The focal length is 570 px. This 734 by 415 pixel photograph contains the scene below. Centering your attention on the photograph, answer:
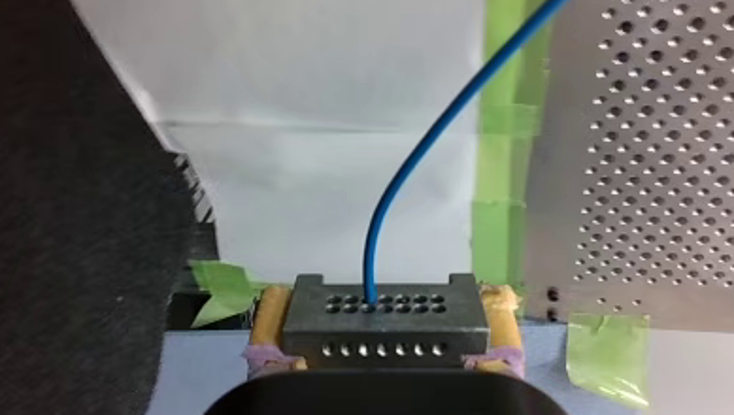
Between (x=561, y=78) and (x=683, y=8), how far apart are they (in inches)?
3.11

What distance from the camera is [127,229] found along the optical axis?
46.4cm

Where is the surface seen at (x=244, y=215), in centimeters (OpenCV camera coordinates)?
(-11.7, 0.8, 54.4)

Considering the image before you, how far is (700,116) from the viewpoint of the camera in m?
0.38

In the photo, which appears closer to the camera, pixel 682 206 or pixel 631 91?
pixel 631 91

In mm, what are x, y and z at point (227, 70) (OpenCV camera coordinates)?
(-106, -104, 441)

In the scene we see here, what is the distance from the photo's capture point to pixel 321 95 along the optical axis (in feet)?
1.41

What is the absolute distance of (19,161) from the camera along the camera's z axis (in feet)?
1.29

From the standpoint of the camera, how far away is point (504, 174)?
439mm

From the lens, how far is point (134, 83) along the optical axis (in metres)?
0.47

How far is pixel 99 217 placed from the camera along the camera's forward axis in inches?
17.32

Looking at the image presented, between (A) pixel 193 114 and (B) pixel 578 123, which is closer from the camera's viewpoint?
(B) pixel 578 123

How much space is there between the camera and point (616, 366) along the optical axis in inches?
21.74

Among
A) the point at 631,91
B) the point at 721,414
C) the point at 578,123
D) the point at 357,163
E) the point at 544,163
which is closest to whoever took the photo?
the point at 631,91

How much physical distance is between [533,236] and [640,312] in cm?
13.3

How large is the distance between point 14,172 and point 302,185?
21.1cm

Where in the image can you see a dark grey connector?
(378, 315)

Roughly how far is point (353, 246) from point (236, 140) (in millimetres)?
142

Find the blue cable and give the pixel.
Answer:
(421, 153)
